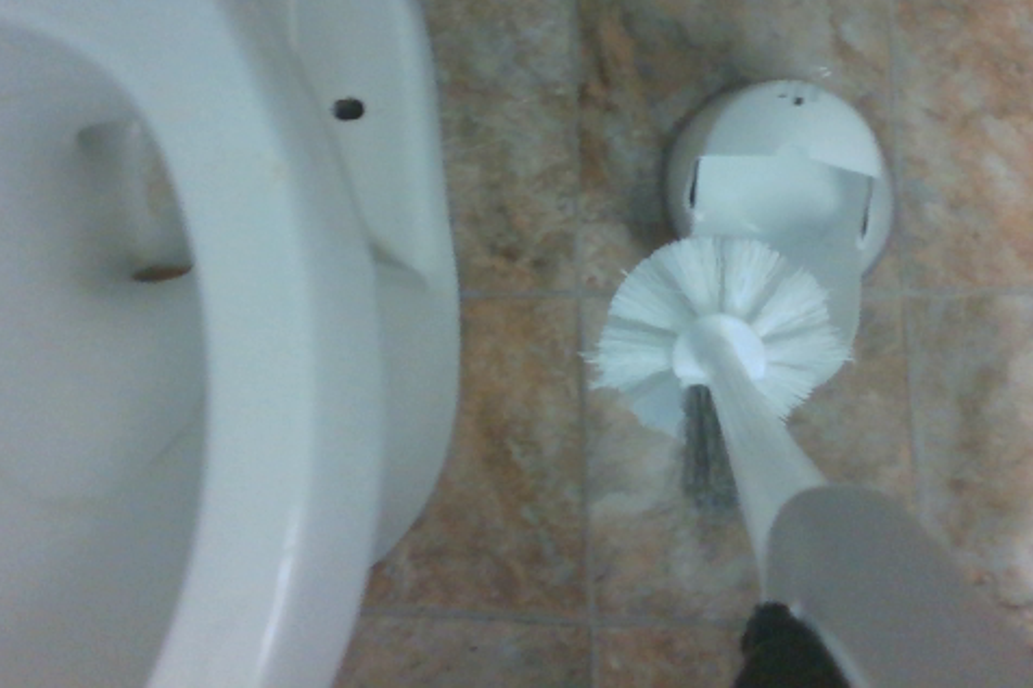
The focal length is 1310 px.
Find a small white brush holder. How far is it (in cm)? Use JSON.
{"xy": [775, 166], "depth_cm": 69.7}
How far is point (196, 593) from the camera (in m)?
0.464
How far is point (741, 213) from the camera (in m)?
0.724
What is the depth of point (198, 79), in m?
0.482
